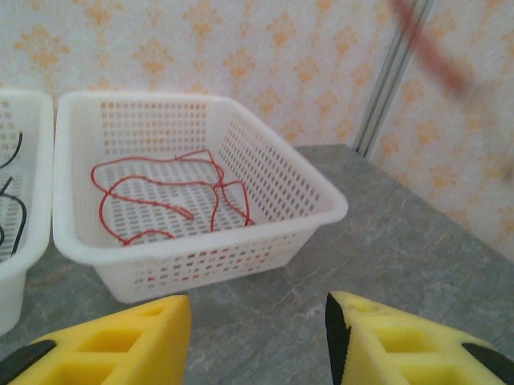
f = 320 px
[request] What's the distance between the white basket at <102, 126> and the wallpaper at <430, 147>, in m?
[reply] The Euclidean distance from the white basket at <102, 126> to the wallpaper at <430, 147> measures 0.606 m.
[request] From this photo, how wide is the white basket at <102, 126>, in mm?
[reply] In reality, the white basket at <102, 126> is 264 mm wide.
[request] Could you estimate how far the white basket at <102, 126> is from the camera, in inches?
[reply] The estimated depth of the white basket at <102, 126> from the camera is 18.6 in.
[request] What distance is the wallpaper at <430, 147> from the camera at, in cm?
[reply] The depth of the wallpaper at <430, 147> is 63.2 cm.
